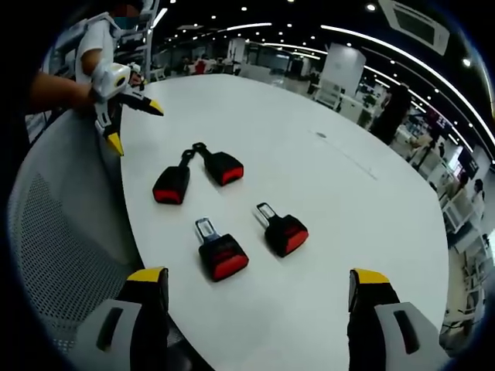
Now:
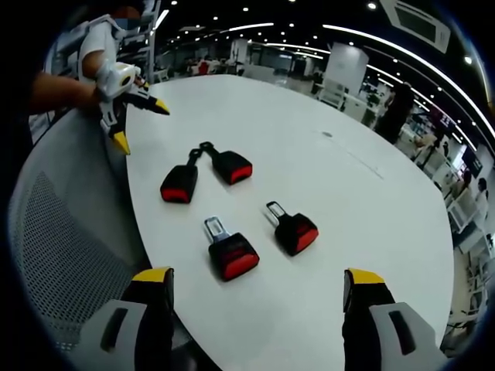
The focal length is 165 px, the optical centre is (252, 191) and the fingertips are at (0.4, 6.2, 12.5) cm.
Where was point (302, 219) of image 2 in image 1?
[292, 221]
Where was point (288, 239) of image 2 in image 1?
[278, 240]
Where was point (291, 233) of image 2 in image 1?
[280, 234]
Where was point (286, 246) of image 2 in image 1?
[276, 247]
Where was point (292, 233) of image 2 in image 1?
[282, 234]
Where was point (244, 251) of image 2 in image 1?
[234, 252]
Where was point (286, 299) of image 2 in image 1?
[276, 300]
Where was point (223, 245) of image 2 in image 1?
[213, 246]
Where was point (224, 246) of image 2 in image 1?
[214, 246]
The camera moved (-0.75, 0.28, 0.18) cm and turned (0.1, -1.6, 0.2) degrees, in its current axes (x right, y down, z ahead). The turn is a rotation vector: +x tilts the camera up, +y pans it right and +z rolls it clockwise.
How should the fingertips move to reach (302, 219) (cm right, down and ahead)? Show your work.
Same point in image 1: (292, 221)
Lens distortion: small
Without the rotation = (292, 221) rotated by (-0.1, 1.6, -0.2) degrees = (297, 221)
Parallax in x = 297 − 302 = -5 px, too small to triangulate
Estimated depth ≈ 22.1 cm
Right of the camera ≈ 7.1 cm
Down from the camera ≈ 4.0 cm
Offset = (right, down, depth) − fingertips = (7.1, 4.0, 22.1) − (0.4, 6.2, 12.5) = (6.7, -2.2, 9.6) cm
Between the fingers? no
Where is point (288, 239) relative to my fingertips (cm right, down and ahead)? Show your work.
Same point in image 1: (278, 240)
Lens distortion: small
Without the rotation = (278, 240) rotated by (-0.1, 1.6, -0.2) degrees = (283, 240)
Parallax in x = 283 − 288 = -5 px, too small to triangulate
Estimated depth ≈ 20.7 cm
Right of the camera ≈ 4.8 cm
Down from the camera ≈ 6.3 cm
Offset = (right, down, depth) − fingertips = (4.8, 6.3, 20.7) − (0.4, 6.2, 12.5) = (4.4, 0.1, 8.2) cm
Between the fingers? no
